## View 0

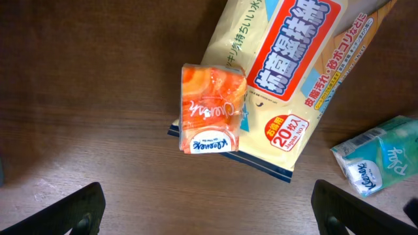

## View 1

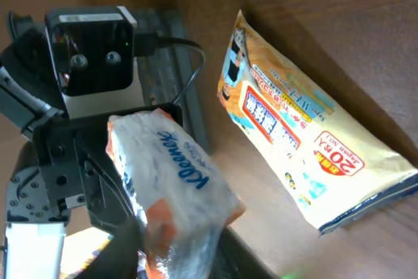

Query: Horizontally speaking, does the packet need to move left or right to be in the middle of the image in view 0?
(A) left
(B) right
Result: A
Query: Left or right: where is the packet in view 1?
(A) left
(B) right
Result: B
